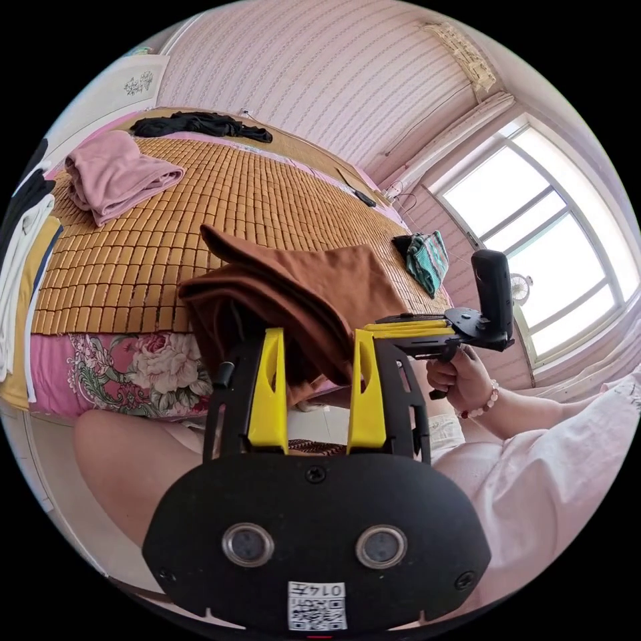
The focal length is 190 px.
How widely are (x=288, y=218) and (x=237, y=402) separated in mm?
529

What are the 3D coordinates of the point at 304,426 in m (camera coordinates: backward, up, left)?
(-0.759, -0.439, 0.078)

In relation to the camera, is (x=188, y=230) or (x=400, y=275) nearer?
(x=188, y=230)

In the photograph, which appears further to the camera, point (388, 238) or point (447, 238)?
point (447, 238)

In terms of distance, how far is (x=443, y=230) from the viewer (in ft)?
4.910

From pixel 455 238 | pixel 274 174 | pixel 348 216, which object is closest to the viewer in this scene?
pixel 274 174

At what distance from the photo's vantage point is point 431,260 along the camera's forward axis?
2.619ft

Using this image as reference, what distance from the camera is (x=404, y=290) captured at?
666 mm

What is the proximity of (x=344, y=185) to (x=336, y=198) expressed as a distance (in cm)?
32.8

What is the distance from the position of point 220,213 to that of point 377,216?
36.47 inches

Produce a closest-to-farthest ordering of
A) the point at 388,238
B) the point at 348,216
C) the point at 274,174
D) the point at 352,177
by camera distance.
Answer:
the point at 274,174
the point at 348,216
the point at 388,238
the point at 352,177

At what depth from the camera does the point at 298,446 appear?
0.552m

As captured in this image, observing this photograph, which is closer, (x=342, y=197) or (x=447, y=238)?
(x=342, y=197)

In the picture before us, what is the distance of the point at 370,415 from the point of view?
69mm

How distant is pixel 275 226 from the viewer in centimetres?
42.1

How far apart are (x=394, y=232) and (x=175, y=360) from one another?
1191 millimetres

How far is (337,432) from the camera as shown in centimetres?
82.9

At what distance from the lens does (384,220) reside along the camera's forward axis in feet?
3.293

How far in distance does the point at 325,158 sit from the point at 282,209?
111.4 centimetres

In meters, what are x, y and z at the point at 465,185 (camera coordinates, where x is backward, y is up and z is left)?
(-1.340, 1.548, -1.567)

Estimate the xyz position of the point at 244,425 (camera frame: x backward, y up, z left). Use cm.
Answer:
(-6.3, -3.8, 3.0)

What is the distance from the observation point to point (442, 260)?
85.2 centimetres

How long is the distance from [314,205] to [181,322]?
1.937 feet
